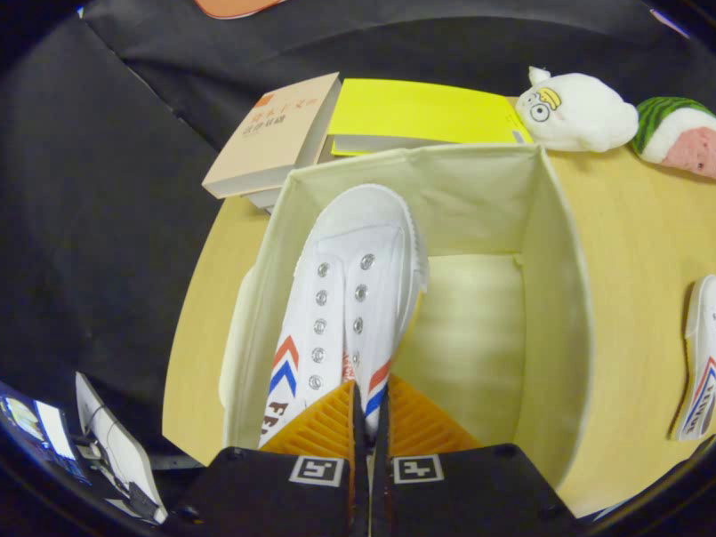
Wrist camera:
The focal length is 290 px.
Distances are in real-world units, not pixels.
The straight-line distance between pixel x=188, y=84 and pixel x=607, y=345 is 0.96 m.
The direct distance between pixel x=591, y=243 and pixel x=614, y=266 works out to 0.03 m.
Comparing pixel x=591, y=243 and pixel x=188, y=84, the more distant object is pixel x=188, y=84.
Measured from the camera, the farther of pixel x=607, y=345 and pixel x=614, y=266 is pixel x=614, y=266.
